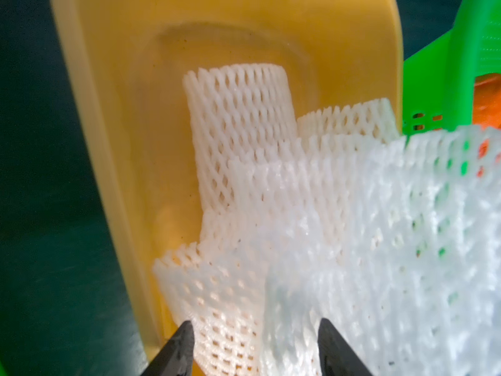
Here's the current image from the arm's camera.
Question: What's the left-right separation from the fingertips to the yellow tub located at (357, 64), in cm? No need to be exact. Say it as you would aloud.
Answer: Six centimetres to the right

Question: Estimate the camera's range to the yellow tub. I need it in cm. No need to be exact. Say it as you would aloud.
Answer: Thirteen centimetres

